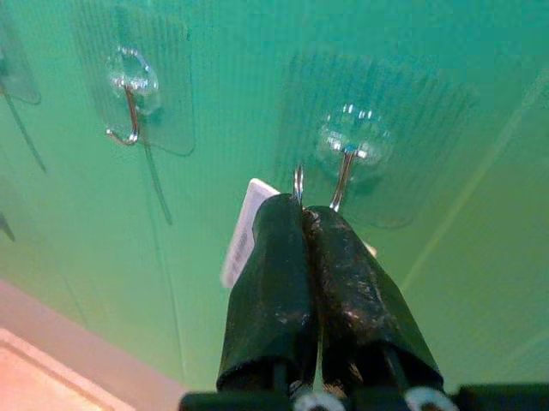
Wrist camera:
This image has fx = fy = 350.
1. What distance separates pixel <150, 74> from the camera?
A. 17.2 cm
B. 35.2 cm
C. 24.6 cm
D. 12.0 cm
A.
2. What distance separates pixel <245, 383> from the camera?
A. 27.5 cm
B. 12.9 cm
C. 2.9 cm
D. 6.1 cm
D.
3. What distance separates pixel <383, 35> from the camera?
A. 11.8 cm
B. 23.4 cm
A.
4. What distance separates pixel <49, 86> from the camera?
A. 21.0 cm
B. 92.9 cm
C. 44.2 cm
A.
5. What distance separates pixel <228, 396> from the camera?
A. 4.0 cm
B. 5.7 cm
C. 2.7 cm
B.
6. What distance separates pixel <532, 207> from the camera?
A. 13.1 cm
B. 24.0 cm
A.
